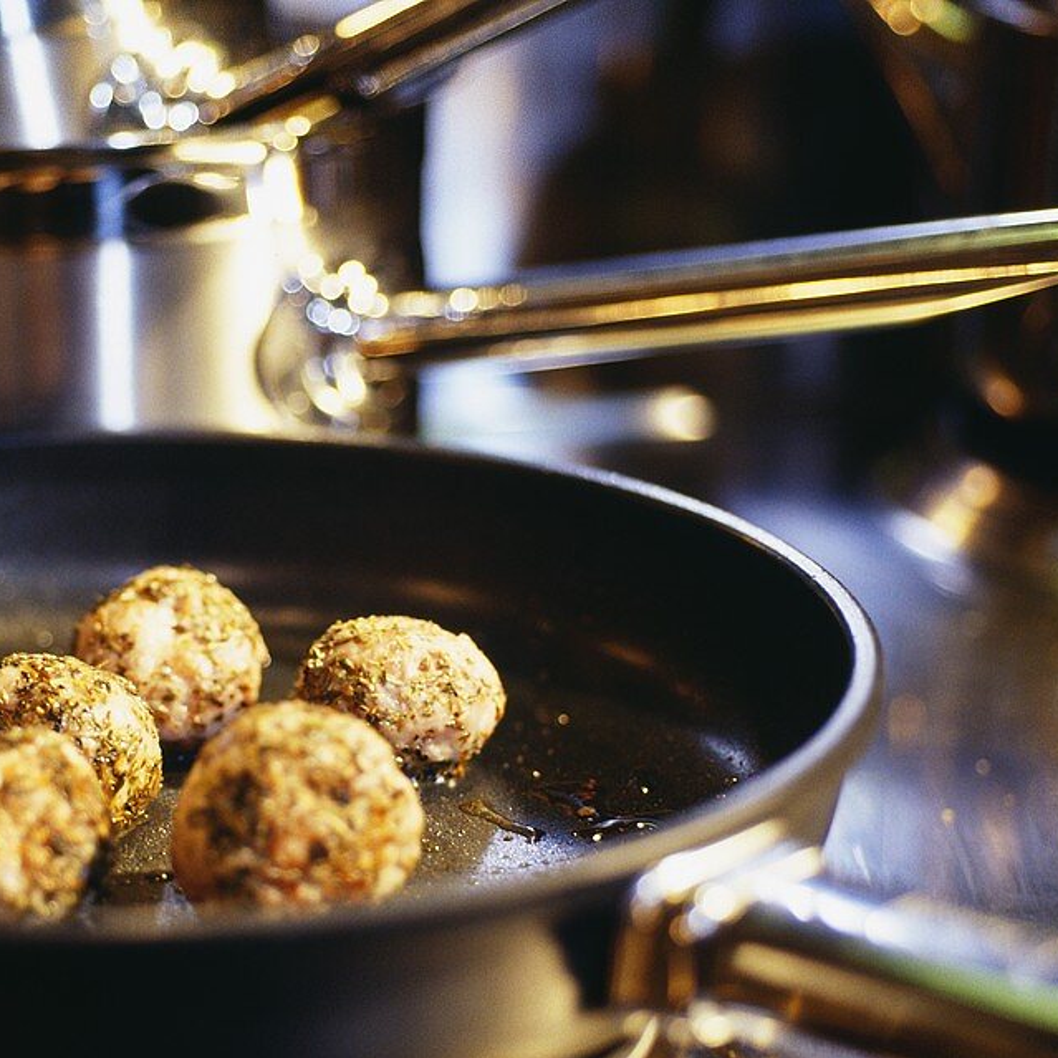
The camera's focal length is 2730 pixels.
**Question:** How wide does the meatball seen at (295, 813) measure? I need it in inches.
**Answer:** 1.7 inches

